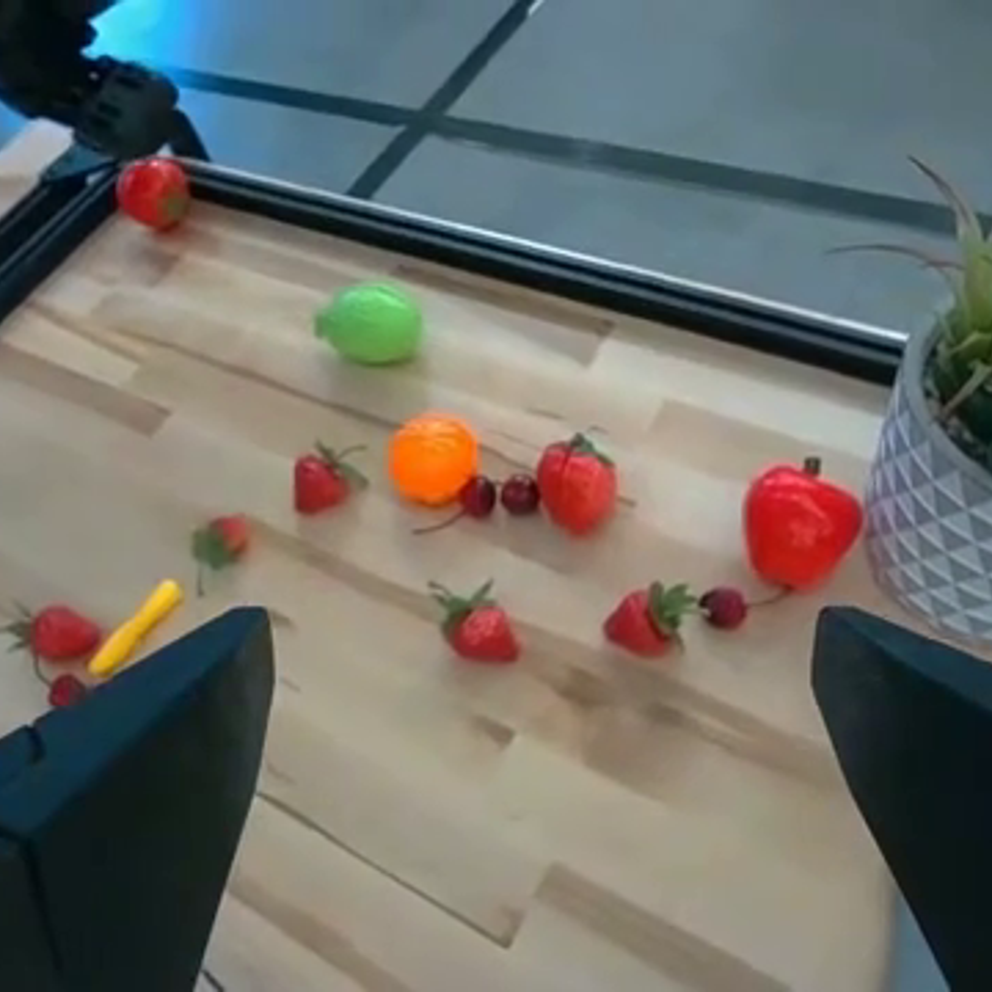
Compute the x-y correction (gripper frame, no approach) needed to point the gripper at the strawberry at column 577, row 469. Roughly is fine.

Shift 4 cm right and 10 cm down.

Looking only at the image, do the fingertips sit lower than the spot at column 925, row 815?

No.

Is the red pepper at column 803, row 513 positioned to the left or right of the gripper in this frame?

For the red pepper at column 803, row 513, it's right.

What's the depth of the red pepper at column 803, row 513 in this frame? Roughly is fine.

I'd say 43 cm.

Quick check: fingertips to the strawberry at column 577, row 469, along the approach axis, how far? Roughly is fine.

Something like 36 cm.

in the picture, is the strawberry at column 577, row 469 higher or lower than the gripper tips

The strawberry at column 577, row 469 is higher in the picture.

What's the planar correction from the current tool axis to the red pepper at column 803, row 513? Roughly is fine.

Shift 14 cm right and 11 cm down.

